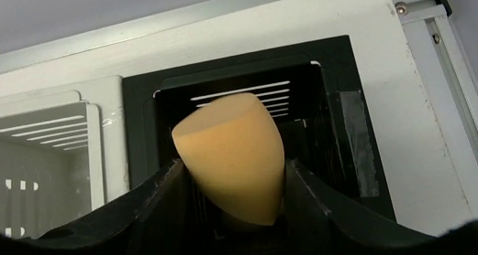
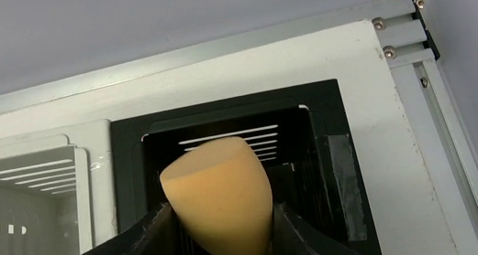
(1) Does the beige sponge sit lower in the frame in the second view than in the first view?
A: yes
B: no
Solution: A
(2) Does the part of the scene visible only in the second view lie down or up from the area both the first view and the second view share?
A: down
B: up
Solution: B
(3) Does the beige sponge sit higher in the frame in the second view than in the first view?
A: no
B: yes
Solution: A
